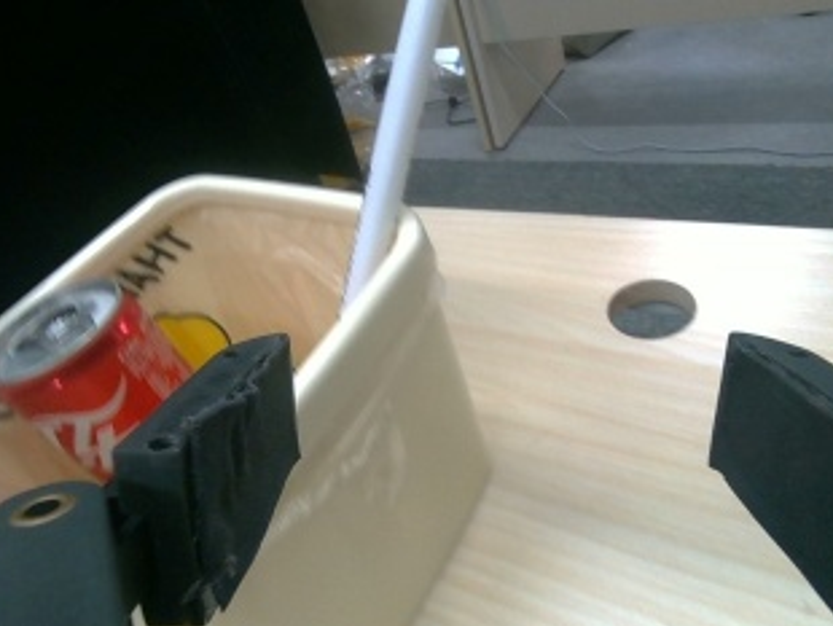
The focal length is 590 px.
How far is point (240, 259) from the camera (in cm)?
29.3
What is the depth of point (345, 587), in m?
0.209
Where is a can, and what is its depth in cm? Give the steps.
Position in the image: (81, 366)
Endpoints: (37, 426), (135, 301)
Size in the image = √((135 − 37)² + (426 − 301)²) = 159 px
True size ≈ 5.5 cm
Distance = focal length × true size ÷ size in the image = 590 × 5.5 ÷ 159 = 20.4 cm
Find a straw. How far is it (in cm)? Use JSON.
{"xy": [393, 181], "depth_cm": 18.9}
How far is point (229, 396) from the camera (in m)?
0.070
